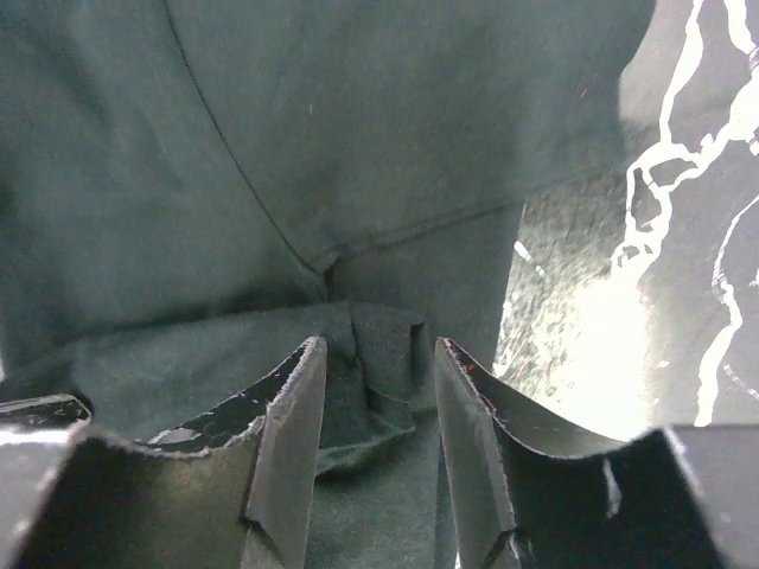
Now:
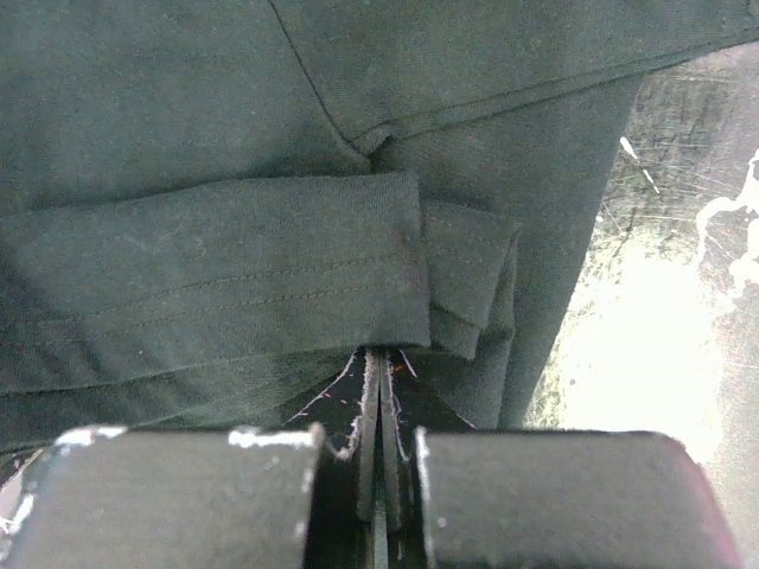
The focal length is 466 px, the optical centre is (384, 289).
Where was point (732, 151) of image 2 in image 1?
[598, 249]
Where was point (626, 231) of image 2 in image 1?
[530, 313]
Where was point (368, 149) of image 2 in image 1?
[322, 269]
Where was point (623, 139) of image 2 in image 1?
[517, 245]
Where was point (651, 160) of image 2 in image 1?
[541, 259]
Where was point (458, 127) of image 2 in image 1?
[391, 247]
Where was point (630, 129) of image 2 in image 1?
[522, 238]
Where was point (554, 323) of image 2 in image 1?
hidden
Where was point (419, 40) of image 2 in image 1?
[354, 188]
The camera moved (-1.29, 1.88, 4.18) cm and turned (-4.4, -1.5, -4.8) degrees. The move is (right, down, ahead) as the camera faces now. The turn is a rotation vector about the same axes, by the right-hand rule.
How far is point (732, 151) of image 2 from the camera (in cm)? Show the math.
Match in image 1: (598, 249)
Lens distortion: small
With the camera's turn undone = (598, 249) rotated by (4.4, 1.5, 4.8) degrees = (619, 231)
Parallax in x = 619 - 732 = -113 px
Pixels from centre = 619 - 384 = 235 px
Depth = (focal length × move right - pixels from centre × move ahead) / parallax = (466 × (-1.29) - 235 × 4.18) / (-113) = (-601.14 - 982.3) / (-113) = -1583.44 / (-113) = 14.0 cm
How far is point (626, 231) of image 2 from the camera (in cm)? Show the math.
Match in image 1: (530, 313)
Lens distortion: small
With the camera's turn undone = (530, 313) rotated by (4.4, 1.5, 4.8) degrees = (542, 290)
Parallax in x = 542 - 626 = -84 px
Pixels from centre = 542 - 384 = 158 px
Depth = (focal length × move right - pixels from centre × move ahead) / parallax = (466 × (-1.29) - 158 × 4.18) / (-84) = (-601.14 - 660.44) / (-84) = -1261.58 / (-84) = 15.0 cm
